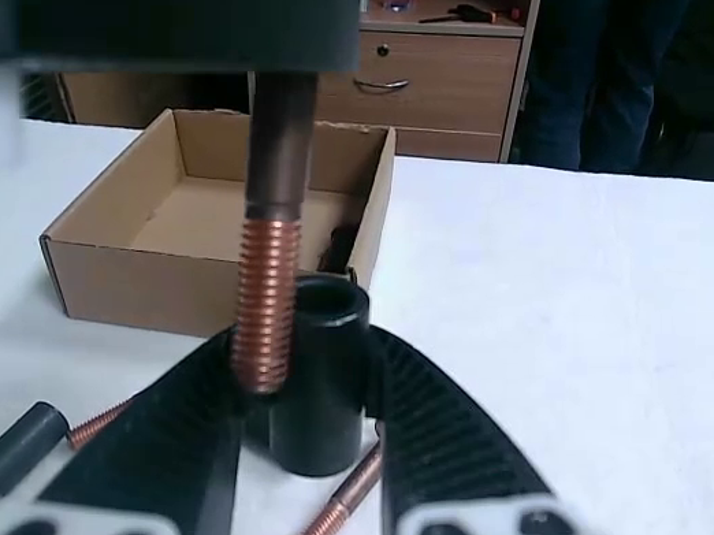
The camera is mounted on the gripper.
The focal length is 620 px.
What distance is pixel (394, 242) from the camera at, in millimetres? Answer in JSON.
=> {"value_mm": 377}
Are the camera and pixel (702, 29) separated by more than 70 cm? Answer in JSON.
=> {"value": true}
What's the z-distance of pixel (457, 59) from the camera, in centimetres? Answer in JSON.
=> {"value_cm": 124}
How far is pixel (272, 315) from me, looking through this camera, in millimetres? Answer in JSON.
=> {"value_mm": 106}
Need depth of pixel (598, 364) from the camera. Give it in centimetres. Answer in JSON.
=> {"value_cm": 30}
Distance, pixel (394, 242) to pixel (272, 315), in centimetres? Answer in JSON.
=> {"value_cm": 27}
